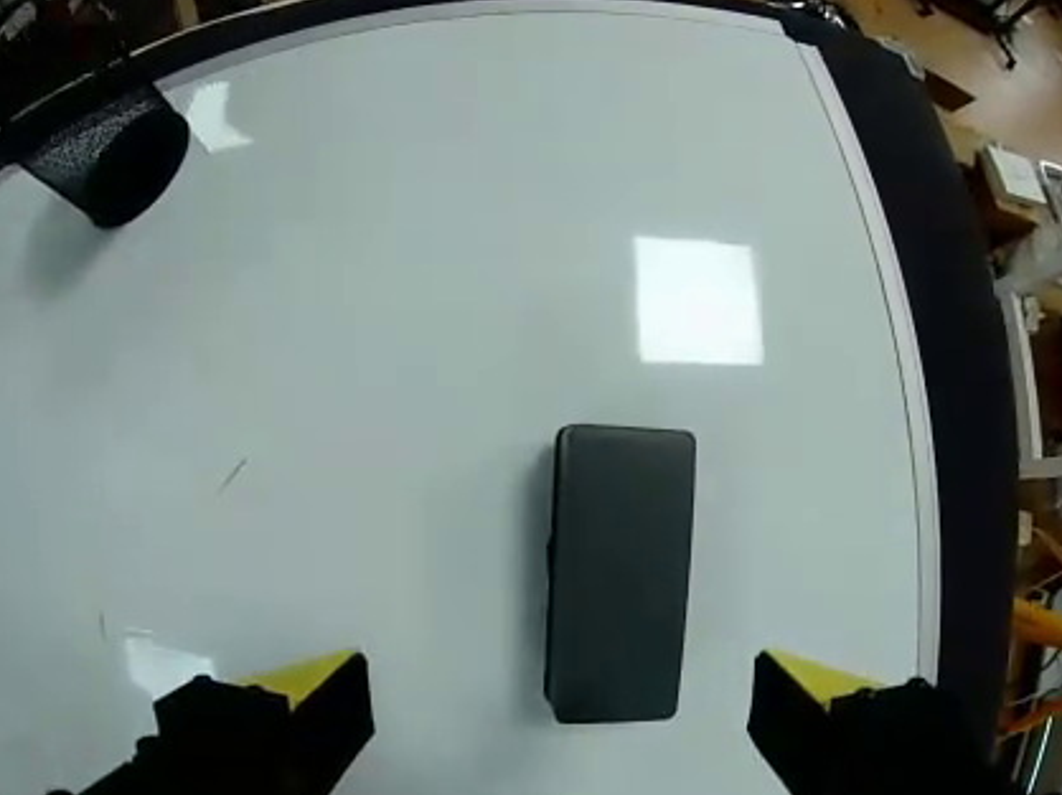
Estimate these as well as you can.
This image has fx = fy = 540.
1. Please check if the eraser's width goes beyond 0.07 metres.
no
